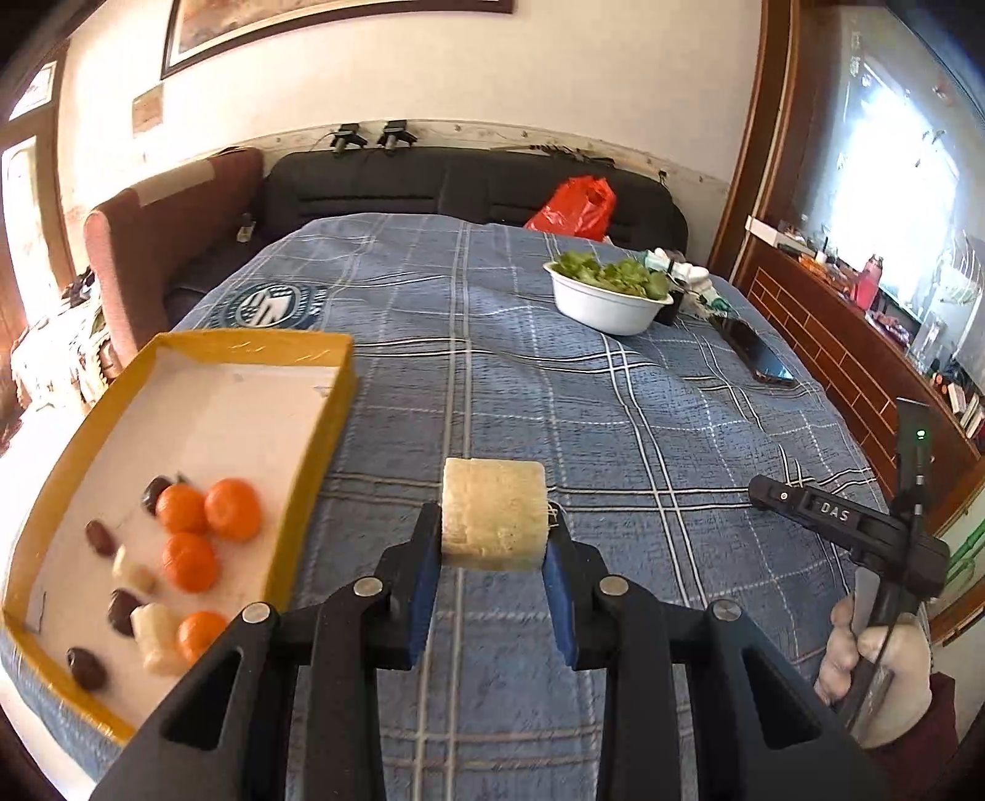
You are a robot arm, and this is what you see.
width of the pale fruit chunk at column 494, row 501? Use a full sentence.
The pale fruit chunk at column 494, row 501 measures 28mm across.
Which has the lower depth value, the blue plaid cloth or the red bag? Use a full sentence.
In this photo, of the blue plaid cloth and the red bag, the one closer to the camera is the blue plaid cloth.
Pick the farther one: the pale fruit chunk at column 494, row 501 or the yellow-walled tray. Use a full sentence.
Between the pale fruit chunk at column 494, row 501 and the yellow-walled tray, the object deeper in the scene is the yellow-walled tray.
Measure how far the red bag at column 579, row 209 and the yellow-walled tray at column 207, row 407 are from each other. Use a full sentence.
The distance separating the red bag at column 579, row 209 and the yellow-walled tray at column 207, row 407 is roughly 1066mm.
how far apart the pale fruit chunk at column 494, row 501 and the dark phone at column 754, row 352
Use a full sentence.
The pale fruit chunk at column 494, row 501 and the dark phone at column 754, row 352 are 490mm apart.
